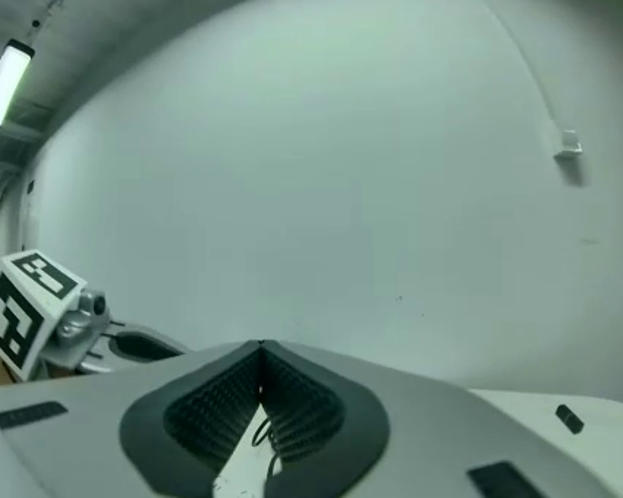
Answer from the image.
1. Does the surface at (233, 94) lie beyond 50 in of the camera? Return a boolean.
false
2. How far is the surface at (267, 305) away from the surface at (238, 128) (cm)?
52.6
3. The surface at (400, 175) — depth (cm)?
49.8
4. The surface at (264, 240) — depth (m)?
0.570
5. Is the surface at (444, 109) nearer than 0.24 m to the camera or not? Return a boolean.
false
